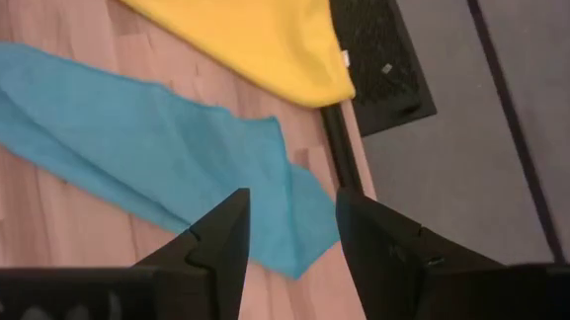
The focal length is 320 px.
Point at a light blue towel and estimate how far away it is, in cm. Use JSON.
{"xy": [155, 150], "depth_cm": 35.1}
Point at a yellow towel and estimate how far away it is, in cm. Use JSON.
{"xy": [247, 10], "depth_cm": 39.5}
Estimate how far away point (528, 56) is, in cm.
176.6
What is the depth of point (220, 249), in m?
0.064
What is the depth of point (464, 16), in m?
1.705
